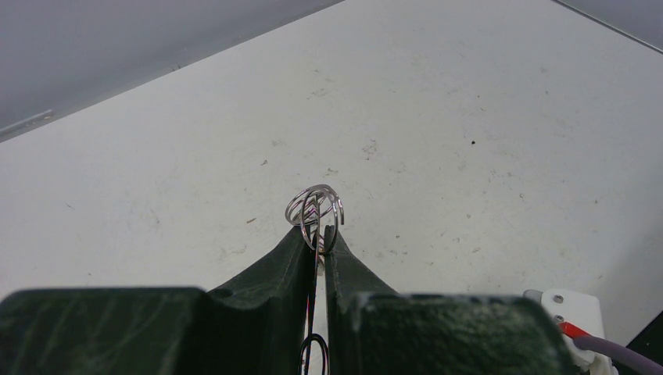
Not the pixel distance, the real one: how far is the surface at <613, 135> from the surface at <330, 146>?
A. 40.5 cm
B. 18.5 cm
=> A
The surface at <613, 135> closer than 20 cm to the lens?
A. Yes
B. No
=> B
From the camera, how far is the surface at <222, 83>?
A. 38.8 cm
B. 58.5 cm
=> B
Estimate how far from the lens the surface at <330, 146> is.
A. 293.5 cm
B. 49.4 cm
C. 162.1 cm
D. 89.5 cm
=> B
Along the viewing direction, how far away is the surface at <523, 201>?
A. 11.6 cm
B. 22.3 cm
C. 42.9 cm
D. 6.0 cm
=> C
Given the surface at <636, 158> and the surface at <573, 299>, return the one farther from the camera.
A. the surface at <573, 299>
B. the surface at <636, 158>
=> B
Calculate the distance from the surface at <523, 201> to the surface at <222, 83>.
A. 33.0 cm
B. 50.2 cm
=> B
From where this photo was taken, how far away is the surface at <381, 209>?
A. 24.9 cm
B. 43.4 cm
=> B
